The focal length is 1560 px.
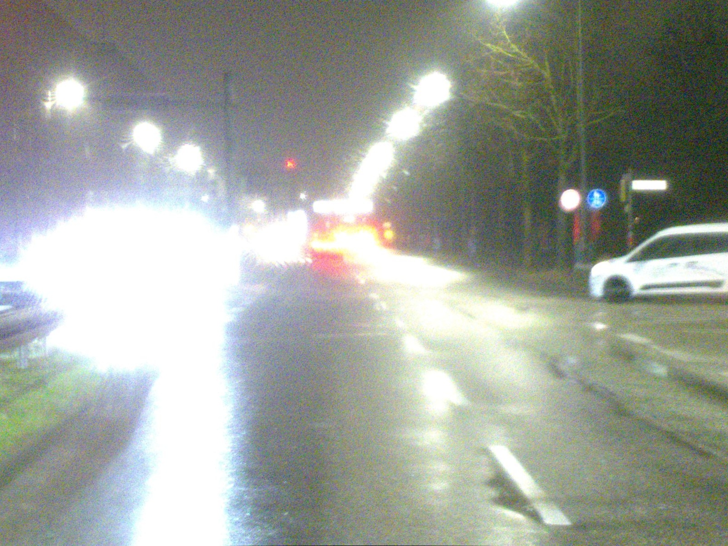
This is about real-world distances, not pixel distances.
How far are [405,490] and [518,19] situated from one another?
2352 inches

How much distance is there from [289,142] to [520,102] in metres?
16.5

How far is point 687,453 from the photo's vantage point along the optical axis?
11.4 metres

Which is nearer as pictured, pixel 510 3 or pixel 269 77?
pixel 269 77

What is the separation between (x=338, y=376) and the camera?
17.4m

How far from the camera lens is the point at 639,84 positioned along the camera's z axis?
52.6 meters

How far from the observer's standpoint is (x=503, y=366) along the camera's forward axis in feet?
61.2

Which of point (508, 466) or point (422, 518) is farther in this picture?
point (508, 466)

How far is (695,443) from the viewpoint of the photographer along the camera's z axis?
11.8 meters

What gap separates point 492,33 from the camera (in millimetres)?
57909

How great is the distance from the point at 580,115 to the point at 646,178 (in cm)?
741

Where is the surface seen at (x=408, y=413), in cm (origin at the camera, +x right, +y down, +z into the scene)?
(39, 124, 1378)

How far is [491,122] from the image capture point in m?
57.5

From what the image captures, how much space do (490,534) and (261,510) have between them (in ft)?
4.94

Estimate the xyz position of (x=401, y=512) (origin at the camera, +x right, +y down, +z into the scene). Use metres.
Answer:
(0.21, 1.36, 8.93)

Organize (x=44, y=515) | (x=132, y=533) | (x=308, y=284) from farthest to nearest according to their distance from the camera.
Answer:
1. (x=308, y=284)
2. (x=44, y=515)
3. (x=132, y=533)

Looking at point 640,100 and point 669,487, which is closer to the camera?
point 669,487

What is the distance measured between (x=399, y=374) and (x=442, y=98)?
50374 millimetres

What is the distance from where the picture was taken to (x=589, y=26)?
5448 cm

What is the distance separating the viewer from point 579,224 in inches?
2083

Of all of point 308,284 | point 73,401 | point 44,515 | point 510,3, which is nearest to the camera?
point 44,515

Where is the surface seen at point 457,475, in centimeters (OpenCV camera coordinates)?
(62, 133, 1028)

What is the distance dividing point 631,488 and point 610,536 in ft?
5.26
